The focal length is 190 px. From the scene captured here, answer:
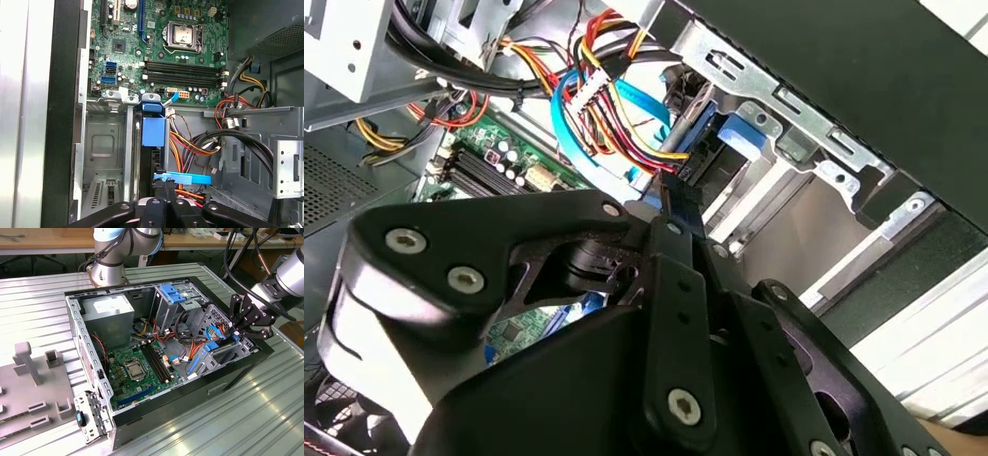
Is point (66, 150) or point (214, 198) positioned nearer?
point (66, 150)

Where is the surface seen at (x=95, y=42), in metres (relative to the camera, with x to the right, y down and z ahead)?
(-0.092, -0.121, 0.304)

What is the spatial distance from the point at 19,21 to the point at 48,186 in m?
0.125

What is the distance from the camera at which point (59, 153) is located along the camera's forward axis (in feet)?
0.464

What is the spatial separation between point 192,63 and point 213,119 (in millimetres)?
111

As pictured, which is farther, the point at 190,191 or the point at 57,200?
the point at 190,191

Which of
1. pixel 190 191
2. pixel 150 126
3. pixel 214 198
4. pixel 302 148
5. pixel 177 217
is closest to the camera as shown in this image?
pixel 177 217

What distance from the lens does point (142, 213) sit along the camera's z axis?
101 mm

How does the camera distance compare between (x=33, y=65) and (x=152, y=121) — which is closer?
(x=33, y=65)

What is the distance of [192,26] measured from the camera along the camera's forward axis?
0.338 meters

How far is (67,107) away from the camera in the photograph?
0.144 meters

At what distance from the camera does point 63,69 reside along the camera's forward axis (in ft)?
0.473

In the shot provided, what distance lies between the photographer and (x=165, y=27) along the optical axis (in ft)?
1.081

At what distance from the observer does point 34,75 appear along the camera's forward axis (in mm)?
140

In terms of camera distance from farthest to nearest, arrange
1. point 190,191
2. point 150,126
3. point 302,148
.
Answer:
point 190,191
point 302,148
point 150,126

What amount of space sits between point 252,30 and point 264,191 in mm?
248

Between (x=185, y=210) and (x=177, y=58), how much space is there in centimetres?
28.0

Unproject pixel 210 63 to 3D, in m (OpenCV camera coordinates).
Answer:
(0.108, -0.097, 0.347)

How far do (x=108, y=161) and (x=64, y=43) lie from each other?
21.7 cm

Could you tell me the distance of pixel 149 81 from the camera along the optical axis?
0.318 metres

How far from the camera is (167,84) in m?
0.326

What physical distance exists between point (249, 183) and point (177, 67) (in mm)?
218

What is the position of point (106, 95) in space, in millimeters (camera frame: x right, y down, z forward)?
(-40, -18, 165)
